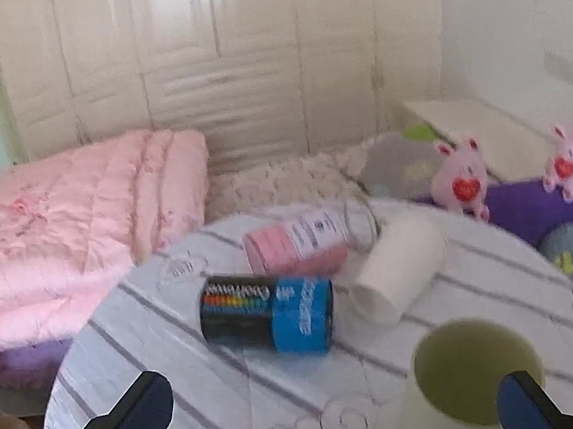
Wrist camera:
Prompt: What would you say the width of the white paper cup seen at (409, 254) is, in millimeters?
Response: about 60 mm

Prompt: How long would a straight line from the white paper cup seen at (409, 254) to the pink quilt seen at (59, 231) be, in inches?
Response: about 36.1 in

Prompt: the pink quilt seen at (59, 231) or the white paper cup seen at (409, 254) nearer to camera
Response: the white paper cup

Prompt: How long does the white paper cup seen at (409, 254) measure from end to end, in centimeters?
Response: about 11.1 cm

